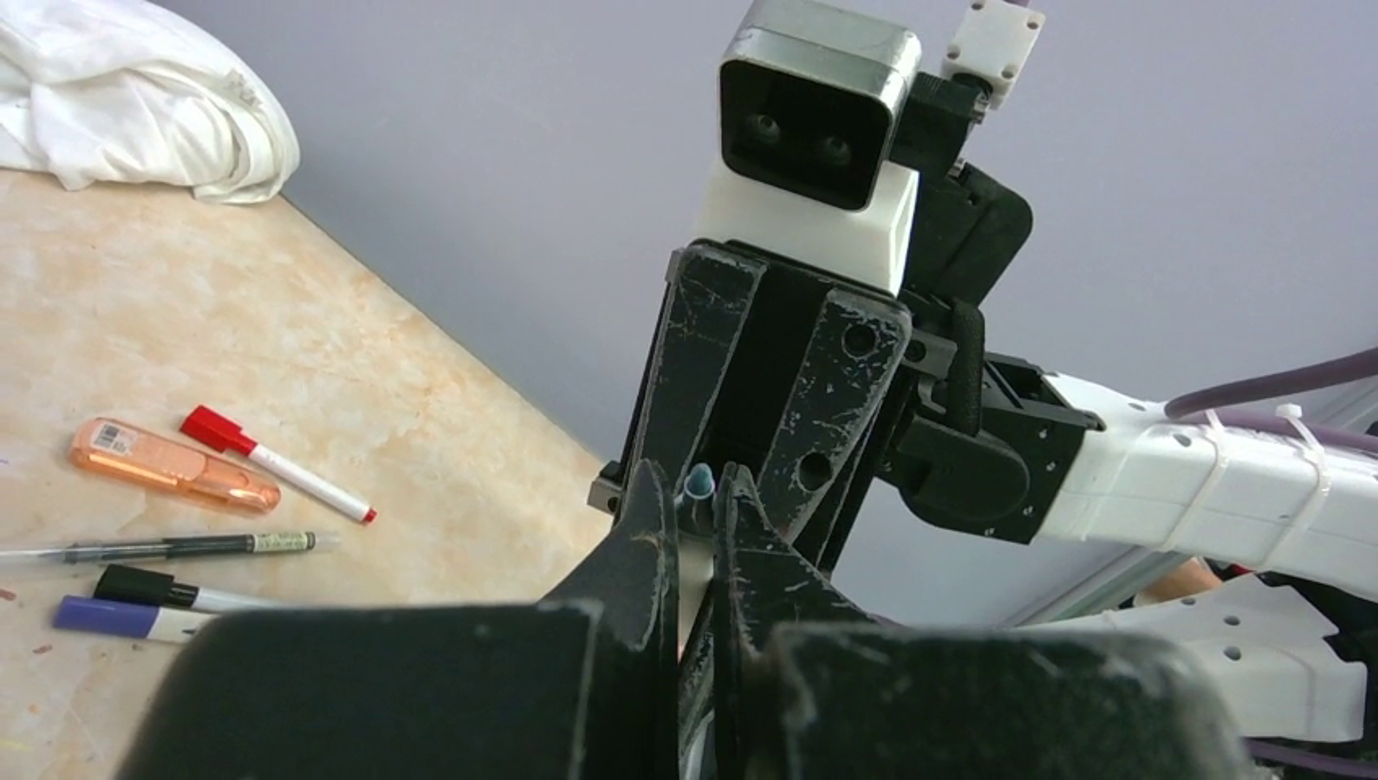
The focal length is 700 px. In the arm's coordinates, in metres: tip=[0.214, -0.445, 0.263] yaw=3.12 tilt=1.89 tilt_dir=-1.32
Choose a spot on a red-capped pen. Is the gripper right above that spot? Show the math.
Red-capped pen: pixel (208, 426)
Going straight down, the gripper lands: below the image
Error right in the image ≈ -0.139 m
Error up in the image ≈ 0.185 m
Image right, in the arm's axes = (cos(yaw), sin(yaw)) = (cos(3.12), sin(3.12)) = (-1.000, 0.022)
Image up, in the arm's axes = (-sin(yaw), cos(yaw)) = (-0.022, -1.000)
Move = error right × image right + error up × image up = -0.139 × (-1.000, 0.022) + 0.185 × (-0.022, -1.000) = (0.135, -0.188) m
Target = tip + move = (0.214, -0.445) + (0.135, -0.188) = (0.349, -0.633) m
Distance to move = √(0.135² + (-0.188)²) = 0.231 m
Lined up (within 0.02 m)? 0.231 ≥ 0.02, so no
